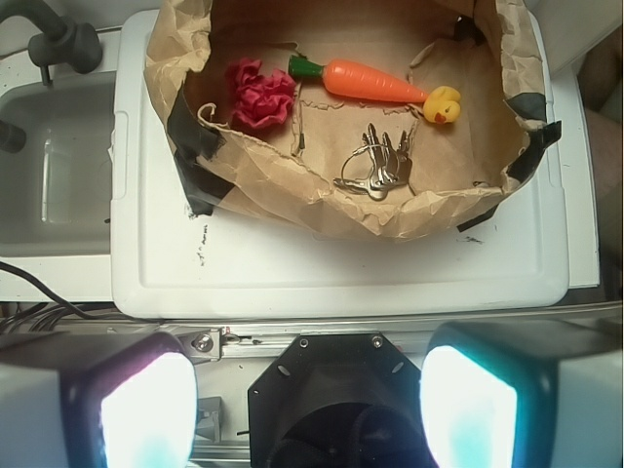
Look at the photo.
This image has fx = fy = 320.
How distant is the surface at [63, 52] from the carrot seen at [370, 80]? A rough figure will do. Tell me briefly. 28 centimetres
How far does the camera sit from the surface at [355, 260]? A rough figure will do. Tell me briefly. 28 centimetres.
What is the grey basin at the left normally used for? It looks like a sink, which is normally used for washing things.
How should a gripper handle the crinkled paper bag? Hold it gently by a sturdy part of its rim so that the paper doesn't tear.
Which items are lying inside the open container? A crumpled pinkish-red item, a carrot, a small yellow duck and a bunch of keys.
